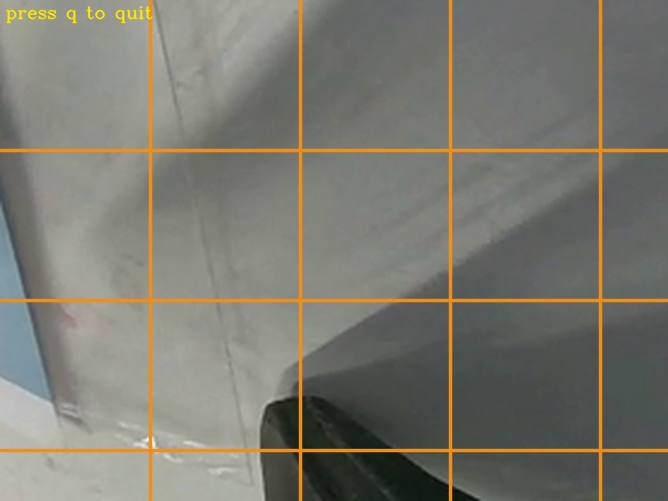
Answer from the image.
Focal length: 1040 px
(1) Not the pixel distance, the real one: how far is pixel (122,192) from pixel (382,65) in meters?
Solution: Around 0.049 metres.
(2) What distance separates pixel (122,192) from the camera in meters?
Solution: Around 0.143 metres.
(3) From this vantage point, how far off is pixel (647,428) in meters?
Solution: Around 0.123 metres.
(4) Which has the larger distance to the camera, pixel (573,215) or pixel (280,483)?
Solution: Pixel (280,483).
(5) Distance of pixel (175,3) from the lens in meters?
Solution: Around 0.118 metres.
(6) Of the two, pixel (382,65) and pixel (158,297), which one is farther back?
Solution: Pixel (158,297).
